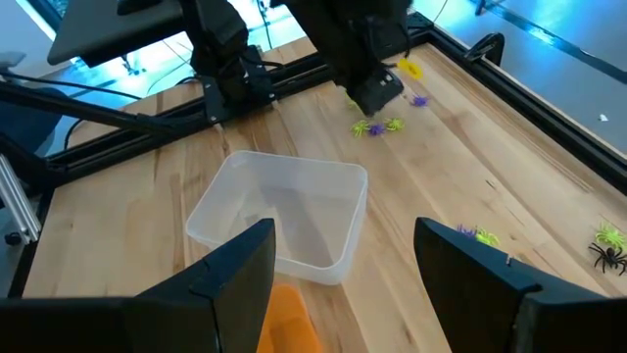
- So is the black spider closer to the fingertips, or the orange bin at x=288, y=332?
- The orange bin.
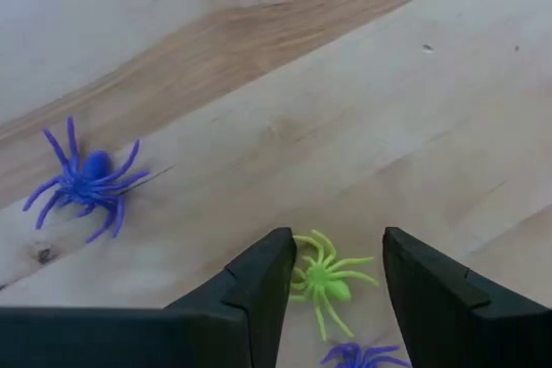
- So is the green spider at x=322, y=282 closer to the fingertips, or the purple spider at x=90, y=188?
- The green spider.
